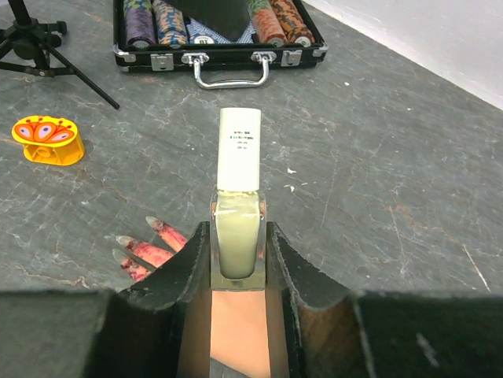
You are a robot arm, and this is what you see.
<question>open gripper how much for the bottle in cm?</question>
<answer>2 centimetres</answer>
<question>What would a ruler say the bottle is, lengthwise?
a. 7 centimetres
b. 2 centimetres
c. 12 centimetres
d. 3 centimetres</question>
<answer>a</answer>
<question>Depth of the white cap from the viewer?
a. 18 centimetres
b. 12 centimetres</question>
<answer>b</answer>
<question>Please tell me how long the white cap is. [cm]</question>
<answer>3 centimetres</answer>
<question>Which is the more distant of the small tripod and the bottle?
a. the bottle
b. the small tripod</question>
<answer>b</answer>
<question>Please give distance of the bottle at (x=237, y=201) from the small tripod at (x=29, y=38).
a. 67 centimetres
b. 117 centimetres
c. 203 centimetres
d. 39 centimetres</question>
<answer>d</answer>
